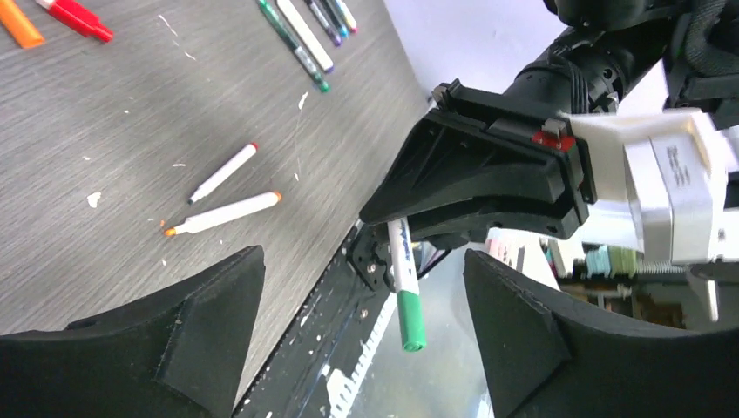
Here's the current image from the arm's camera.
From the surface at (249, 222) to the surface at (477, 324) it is 259 mm.
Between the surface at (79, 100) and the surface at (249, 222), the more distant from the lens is the surface at (249, 222).
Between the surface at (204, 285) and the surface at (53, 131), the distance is 216 mm.
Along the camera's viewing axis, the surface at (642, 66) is 217 mm out.
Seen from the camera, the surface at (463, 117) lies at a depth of 221 mm.
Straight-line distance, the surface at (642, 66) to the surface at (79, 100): 353 mm.
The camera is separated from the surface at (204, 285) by 100 mm.
